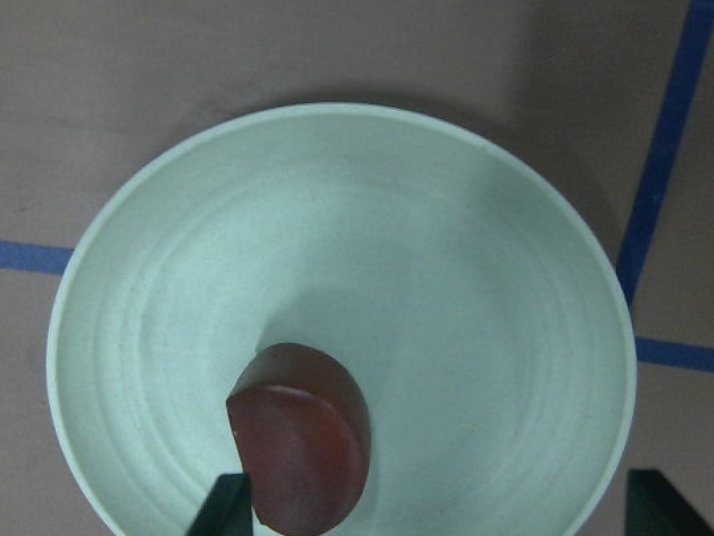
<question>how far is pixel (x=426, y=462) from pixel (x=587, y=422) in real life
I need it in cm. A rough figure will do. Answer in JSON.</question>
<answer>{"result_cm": 6}</answer>
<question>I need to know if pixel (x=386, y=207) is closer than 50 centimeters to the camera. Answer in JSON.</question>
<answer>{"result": true}</answer>
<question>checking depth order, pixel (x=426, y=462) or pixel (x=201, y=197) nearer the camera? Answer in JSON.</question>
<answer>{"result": "pixel (x=201, y=197)"}</answer>
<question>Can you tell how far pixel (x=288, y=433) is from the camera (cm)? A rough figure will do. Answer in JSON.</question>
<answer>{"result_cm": 20}</answer>
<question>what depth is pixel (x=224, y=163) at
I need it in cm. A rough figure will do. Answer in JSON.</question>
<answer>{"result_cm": 20}</answer>
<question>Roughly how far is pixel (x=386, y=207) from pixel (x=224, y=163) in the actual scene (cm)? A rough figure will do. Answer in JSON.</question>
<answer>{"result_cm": 6}</answer>
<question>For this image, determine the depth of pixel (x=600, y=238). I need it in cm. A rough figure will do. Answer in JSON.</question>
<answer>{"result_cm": 22}</answer>
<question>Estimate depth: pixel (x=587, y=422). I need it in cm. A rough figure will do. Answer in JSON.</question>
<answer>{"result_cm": 22}</answer>
